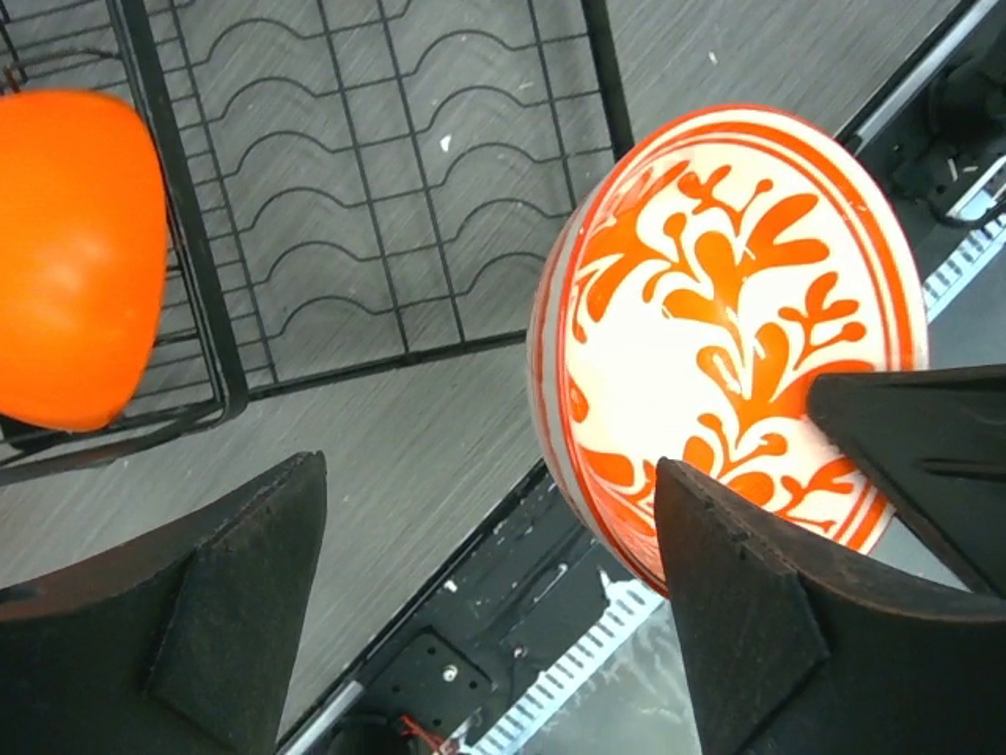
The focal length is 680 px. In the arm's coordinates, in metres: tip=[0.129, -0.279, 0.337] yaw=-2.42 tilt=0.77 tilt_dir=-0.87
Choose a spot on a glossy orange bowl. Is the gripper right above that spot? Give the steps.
Glossy orange bowl: pixel (728, 287)
Where the gripper would land: (487, 361)
Error right in the picture: about 0.067 m
Error up in the picture: about 0.040 m
Picture right, in the arm's axes = (cos(yaw), sin(yaw)) = (cos(-2.42), sin(-2.42)) = (-0.751, -0.661)
Picture up, in the arm's axes = (-sin(yaw), cos(yaw)) = (0.661, -0.751)
Move = error right * picture right + error up * picture up = 0.067 * (-0.751, -0.661) + 0.040 * (0.661, -0.751) = (-0.024, -0.074) m
Goal = tip + move = (0.129, -0.279) + (-0.024, -0.074) = (0.105, -0.353) m
Distance to move = sqrt((-0.024)^2 + (-0.074)^2) = 0.078 m
Lined up (within 0.02 m)? 0.078 >= 0.02, so no
